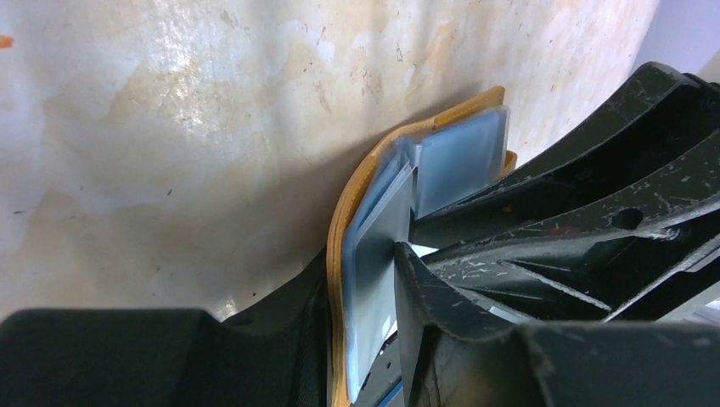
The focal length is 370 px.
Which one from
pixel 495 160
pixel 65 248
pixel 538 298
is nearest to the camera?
pixel 65 248

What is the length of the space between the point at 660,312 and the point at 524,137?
0.570 feet

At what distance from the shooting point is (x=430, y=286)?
0.097m

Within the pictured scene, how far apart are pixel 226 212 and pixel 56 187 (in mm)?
40

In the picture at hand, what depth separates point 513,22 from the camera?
0.195 meters

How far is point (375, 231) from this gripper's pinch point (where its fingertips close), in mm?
20

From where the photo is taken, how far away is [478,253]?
0.464 feet

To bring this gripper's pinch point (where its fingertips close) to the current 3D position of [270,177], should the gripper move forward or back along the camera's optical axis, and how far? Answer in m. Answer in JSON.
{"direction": "back", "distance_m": 0.036}

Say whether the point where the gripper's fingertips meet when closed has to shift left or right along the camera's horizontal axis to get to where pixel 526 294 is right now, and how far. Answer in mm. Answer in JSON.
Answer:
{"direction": "right", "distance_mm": 71}

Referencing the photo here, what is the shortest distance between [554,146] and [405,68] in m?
0.075

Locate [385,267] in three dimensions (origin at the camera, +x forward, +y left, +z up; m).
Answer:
(0.150, -0.008, -0.026)

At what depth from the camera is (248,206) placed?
111mm

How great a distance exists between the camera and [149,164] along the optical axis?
0.085 metres

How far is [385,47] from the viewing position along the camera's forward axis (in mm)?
129

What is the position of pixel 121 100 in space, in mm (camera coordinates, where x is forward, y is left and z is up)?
(75, 51, 21)

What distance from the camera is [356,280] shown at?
0.406ft

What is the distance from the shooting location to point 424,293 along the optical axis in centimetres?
9.1

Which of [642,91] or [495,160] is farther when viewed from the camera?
[495,160]

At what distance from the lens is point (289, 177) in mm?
119

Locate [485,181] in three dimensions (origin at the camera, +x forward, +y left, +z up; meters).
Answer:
(0.201, -0.065, 0.012)

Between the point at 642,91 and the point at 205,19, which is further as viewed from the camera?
the point at 642,91

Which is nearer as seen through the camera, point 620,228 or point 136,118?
point 136,118

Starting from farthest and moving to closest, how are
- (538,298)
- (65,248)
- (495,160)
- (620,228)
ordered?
(495,160) → (538,298) → (620,228) → (65,248)

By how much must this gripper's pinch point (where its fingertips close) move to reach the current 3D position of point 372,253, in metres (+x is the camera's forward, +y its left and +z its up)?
(-0.017, -0.002, 0.001)

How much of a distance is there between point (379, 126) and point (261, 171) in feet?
0.177

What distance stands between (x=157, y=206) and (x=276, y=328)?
0.049m

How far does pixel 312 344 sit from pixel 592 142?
0.138 m
